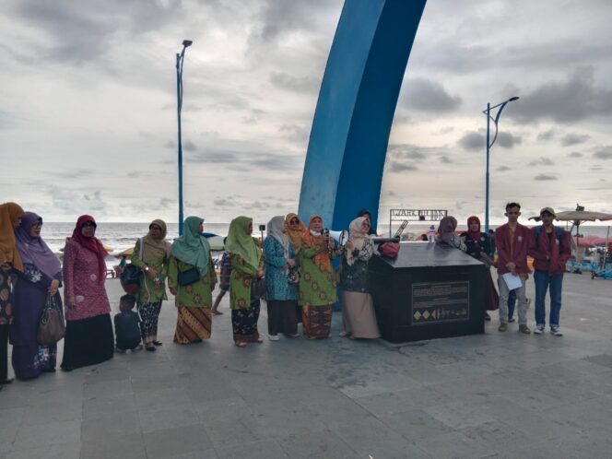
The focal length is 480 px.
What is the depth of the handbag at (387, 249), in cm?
569.5
